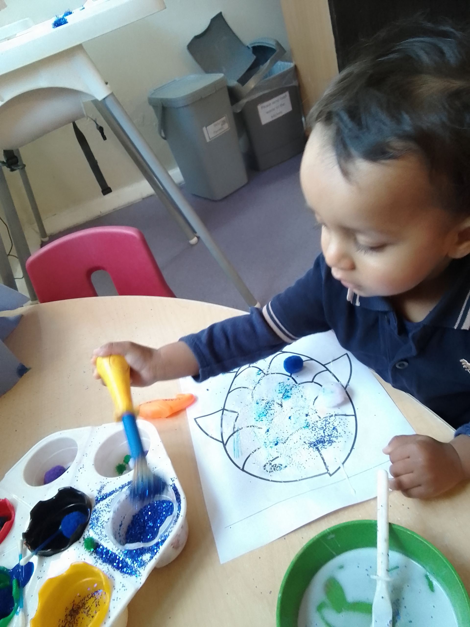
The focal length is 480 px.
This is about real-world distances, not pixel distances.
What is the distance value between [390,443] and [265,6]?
6.91 feet

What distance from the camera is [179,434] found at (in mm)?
516

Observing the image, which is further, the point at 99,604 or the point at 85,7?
the point at 85,7

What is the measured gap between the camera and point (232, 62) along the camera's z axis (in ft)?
6.70

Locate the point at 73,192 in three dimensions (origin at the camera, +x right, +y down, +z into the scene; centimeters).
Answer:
(-71, -53, 209)

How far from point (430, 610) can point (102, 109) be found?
161cm

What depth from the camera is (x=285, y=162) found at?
6.89ft

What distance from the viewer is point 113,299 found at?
2.39ft

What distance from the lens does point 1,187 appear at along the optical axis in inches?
59.0

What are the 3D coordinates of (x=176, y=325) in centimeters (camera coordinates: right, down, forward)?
(-8, 2, 65)

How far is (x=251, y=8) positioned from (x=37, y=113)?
1.20 m

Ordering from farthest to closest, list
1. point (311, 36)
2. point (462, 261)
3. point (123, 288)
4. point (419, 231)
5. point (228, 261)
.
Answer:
1. point (311, 36)
2. point (228, 261)
3. point (123, 288)
4. point (462, 261)
5. point (419, 231)

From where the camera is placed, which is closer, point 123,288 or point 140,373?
point 140,373

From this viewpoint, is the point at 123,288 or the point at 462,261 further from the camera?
the point at 123,288

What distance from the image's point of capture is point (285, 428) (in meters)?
0.49

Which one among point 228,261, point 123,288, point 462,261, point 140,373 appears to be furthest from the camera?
point 228,261

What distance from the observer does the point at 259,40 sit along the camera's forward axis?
2.00m

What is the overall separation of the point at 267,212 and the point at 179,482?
4.99ft

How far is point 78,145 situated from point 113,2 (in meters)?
1.03

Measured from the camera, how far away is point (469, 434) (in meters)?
0.43

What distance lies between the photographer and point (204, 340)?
0.57 m

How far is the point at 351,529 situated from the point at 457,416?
25 centimetres

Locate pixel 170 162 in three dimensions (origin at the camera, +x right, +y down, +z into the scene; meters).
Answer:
(-0.29, -0.68, 2.16)
